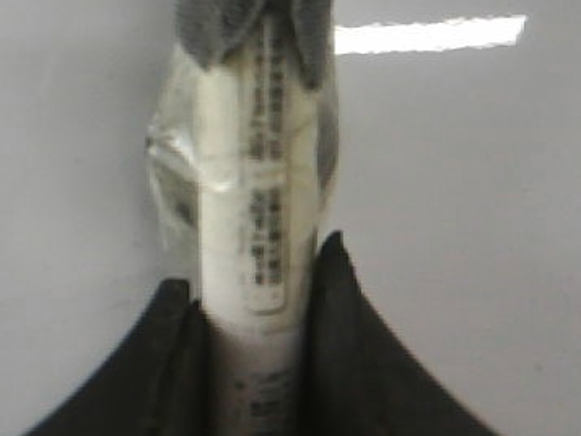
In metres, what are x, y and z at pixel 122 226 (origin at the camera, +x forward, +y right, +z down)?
(0.122, -0.026, 0.001)

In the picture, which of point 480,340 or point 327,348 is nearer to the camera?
point 327,348

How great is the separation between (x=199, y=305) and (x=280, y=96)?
3.4cm

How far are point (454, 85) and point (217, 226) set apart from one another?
4.4 cm

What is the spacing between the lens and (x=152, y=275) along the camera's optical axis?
124 millimetres

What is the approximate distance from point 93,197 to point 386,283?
4.8cm

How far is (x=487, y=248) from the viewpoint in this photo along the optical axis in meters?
0.128

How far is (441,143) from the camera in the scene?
12.4cm

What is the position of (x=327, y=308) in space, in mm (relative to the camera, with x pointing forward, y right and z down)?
(111, 5, 12)

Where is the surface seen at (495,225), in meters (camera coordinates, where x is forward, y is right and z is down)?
(0.127, 0.032, 0.001)

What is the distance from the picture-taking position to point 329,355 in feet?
0.348

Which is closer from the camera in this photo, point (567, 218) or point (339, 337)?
point (339, 337)

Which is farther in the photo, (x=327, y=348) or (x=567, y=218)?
(x=567, y=218)

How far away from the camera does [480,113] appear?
12.4cm

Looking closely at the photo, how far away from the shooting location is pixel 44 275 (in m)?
0.122

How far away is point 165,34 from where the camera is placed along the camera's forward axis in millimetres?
118

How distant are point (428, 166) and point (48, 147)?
5.8cm

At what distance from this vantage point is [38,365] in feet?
0.408

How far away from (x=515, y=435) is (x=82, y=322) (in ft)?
0.234

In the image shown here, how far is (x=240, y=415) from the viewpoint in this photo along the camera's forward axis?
0.376 feet
